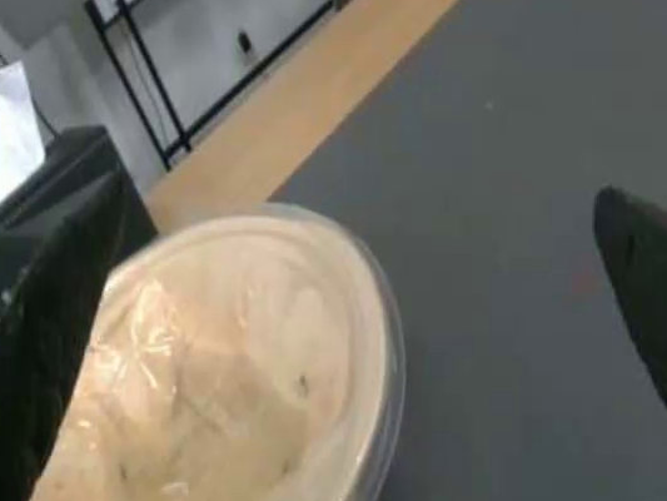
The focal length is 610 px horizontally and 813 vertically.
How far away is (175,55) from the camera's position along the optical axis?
2.86 m

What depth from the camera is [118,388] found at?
0.29 m

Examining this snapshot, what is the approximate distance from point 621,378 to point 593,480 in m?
0.03

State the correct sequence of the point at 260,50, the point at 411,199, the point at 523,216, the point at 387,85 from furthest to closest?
the point at 260,50
the point at 387,85
the point at 411,199
the point at 523,216

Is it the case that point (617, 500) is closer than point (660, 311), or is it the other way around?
point (660, 311)

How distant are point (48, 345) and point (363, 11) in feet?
2.24

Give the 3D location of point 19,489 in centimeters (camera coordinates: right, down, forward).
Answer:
(-4.5, 2.5, 8.5)

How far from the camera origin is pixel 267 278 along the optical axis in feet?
0.90

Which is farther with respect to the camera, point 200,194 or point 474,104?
point 200,194

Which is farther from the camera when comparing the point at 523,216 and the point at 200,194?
the point at 200,194

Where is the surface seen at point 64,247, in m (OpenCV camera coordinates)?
(-0.044, 0.000, 0.096)

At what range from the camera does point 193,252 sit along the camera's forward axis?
0.31 metres

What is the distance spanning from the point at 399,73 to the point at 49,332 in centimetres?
46.7

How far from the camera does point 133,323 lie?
30.3cm

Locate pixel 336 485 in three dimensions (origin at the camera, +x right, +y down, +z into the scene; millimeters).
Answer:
(0, 43, 153)

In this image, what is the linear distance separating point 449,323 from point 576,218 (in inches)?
2.78

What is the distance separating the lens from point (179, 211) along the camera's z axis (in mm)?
593

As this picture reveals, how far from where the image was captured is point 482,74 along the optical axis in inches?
17.29

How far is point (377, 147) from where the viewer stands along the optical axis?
0.45 m

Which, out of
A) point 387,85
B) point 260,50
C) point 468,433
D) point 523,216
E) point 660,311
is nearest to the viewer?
point 660,311

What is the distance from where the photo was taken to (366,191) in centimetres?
41.4

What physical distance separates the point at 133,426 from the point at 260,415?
0.07 m

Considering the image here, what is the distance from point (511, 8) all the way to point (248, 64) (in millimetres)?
2672
